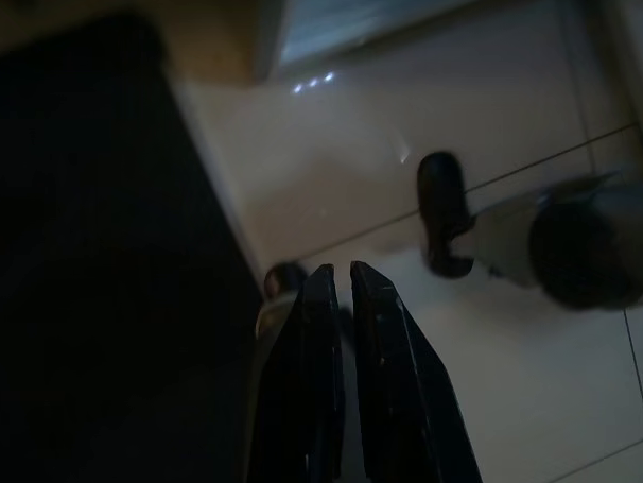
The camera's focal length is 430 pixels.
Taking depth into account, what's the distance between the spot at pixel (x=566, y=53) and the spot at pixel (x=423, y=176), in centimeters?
28.3cm

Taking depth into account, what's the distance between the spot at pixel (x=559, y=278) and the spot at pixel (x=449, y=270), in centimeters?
29.6cm

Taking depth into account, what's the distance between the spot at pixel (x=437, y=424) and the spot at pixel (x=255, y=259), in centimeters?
56.3cm

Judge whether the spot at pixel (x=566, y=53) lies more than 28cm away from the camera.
yes

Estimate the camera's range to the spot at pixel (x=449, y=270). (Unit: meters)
0.619m

